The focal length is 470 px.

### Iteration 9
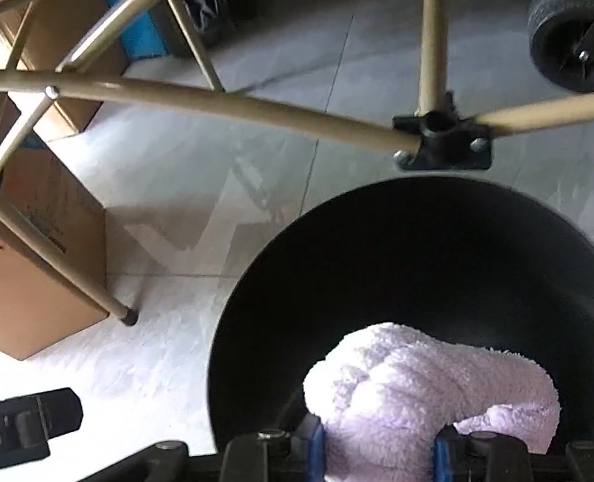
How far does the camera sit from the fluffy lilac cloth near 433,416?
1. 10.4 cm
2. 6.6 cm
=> 1
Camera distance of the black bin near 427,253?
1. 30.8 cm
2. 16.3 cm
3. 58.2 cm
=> 1
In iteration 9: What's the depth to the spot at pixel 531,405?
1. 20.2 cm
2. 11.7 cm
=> 2

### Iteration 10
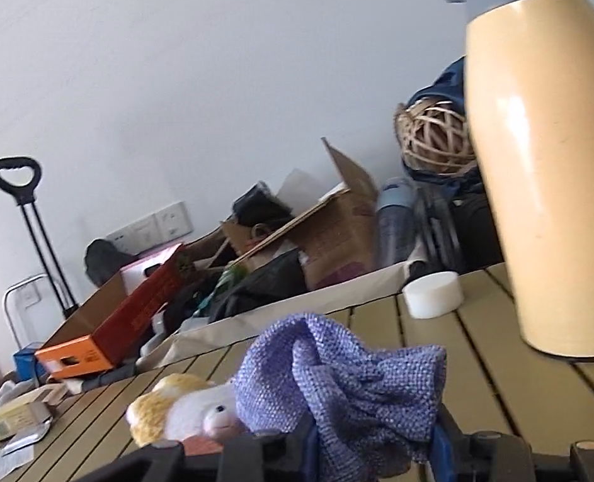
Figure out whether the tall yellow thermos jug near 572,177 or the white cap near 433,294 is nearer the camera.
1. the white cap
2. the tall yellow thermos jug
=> 2
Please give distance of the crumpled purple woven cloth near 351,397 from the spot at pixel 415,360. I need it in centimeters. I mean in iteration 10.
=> 2.1 cm
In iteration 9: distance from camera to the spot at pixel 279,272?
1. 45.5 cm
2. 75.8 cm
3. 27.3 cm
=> 3
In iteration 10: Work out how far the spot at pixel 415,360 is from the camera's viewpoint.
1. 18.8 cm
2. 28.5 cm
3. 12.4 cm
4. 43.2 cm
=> 3
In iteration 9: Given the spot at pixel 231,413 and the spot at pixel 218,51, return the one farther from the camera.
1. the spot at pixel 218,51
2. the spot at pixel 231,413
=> 1
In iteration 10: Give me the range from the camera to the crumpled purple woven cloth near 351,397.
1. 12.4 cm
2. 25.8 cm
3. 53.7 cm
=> 1
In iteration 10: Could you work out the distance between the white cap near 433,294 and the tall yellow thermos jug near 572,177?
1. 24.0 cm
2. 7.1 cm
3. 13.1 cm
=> 1
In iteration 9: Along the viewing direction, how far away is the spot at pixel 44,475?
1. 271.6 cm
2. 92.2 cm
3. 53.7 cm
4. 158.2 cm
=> 3
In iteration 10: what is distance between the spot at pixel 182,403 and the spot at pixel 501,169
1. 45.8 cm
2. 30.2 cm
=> 2
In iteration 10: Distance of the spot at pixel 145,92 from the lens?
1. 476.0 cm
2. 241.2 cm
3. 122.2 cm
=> 3
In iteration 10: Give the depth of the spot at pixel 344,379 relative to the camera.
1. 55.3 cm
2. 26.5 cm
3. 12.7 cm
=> 3
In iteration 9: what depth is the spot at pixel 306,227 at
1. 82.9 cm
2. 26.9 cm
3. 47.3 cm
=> 2
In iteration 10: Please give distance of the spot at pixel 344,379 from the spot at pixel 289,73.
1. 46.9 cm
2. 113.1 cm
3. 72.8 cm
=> 2
